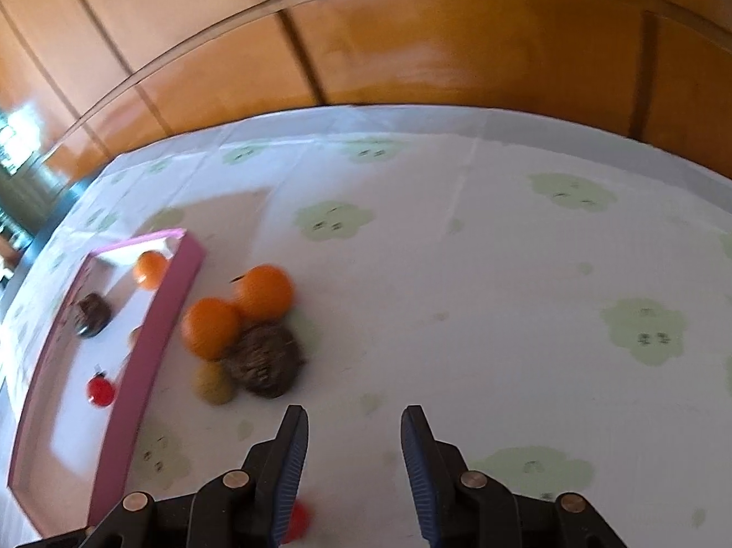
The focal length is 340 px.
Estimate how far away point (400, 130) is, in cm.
28.9
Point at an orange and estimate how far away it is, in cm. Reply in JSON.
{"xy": [211, 323], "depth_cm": 19.4}
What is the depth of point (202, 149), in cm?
40.5
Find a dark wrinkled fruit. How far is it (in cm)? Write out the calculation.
Location: (264, 361)
Edges: (245, 388), (289, 330)
Size in pixels = sqrt((289 - 245)^2 + (388 - 330)^2) = 73 px
Physical size ≈ 4.2 cm
Depth = focal length * physical size / size in pixels = 340 * 4.2 / 73 = 19.6 cm
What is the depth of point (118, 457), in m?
0.18
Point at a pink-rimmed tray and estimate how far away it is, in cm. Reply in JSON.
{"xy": [73, 448], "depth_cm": 21.4}
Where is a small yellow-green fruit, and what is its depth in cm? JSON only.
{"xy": [211, 383], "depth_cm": 19.0}
